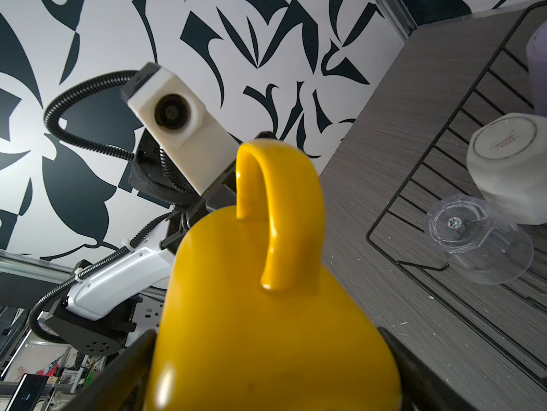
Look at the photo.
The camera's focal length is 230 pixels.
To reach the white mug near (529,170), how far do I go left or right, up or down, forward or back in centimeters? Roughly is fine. Right by 23 centimetres, up by 2 centimetres, forward by 14 centimetres
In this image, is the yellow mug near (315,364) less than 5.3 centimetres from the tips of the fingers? Yes
